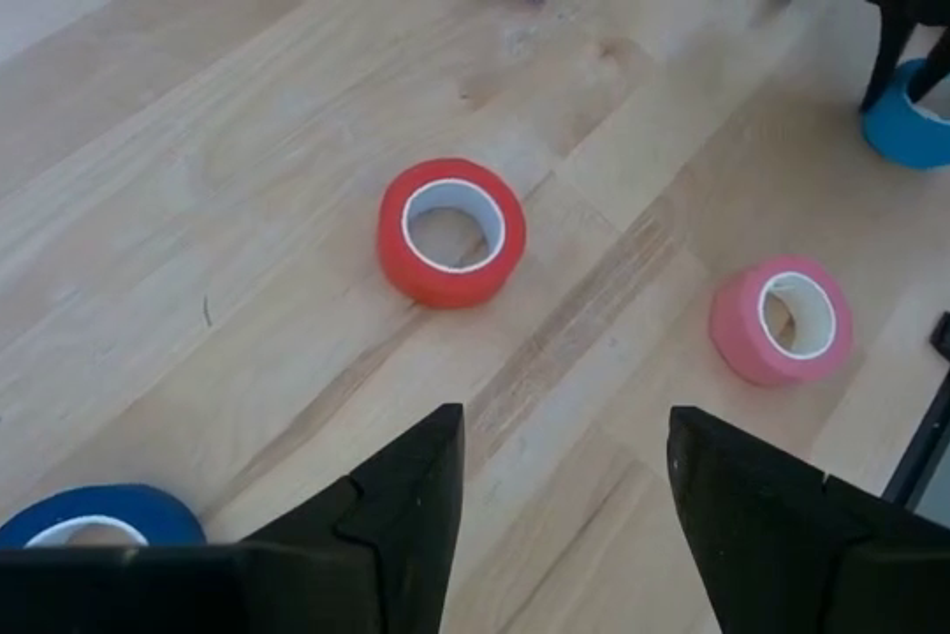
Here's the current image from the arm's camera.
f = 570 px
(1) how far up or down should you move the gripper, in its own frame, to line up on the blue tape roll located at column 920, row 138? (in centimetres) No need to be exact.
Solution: Up: 4 centimetres
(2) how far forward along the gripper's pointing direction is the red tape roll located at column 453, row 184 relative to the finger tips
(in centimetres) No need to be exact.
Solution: 15 centimetres
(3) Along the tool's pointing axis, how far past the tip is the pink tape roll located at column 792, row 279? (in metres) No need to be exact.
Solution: 0.17 metres
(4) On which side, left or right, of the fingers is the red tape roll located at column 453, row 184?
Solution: Left
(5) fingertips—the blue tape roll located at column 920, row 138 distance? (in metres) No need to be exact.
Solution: 0.33 metres
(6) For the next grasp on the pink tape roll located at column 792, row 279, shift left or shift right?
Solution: Right
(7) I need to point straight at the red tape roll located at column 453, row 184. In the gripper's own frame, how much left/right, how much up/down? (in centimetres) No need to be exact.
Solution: Left: 3 centimetres, up: 3 centimetres
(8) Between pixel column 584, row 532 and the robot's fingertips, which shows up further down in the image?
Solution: Pixel column 584, row 532
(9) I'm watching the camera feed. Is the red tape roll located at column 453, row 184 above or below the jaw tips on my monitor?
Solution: Above
